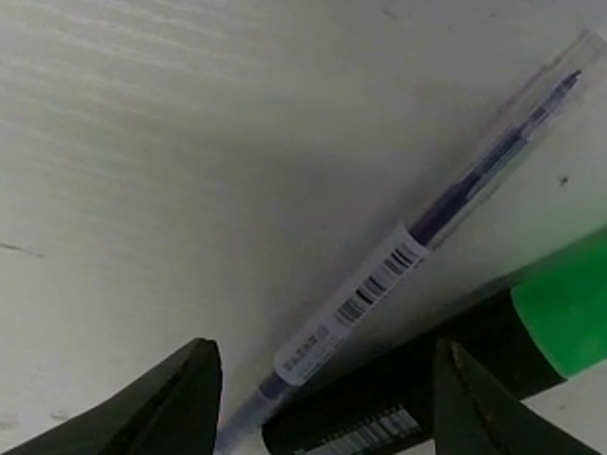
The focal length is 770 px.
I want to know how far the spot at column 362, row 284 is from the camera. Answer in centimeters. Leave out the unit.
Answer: 17.3
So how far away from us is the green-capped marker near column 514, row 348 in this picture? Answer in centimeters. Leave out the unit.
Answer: 16.5
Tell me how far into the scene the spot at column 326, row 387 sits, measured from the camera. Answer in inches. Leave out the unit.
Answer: 7.4
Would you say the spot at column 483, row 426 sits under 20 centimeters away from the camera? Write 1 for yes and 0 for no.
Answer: 1
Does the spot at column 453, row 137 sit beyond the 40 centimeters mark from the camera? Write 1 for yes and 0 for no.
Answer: 0
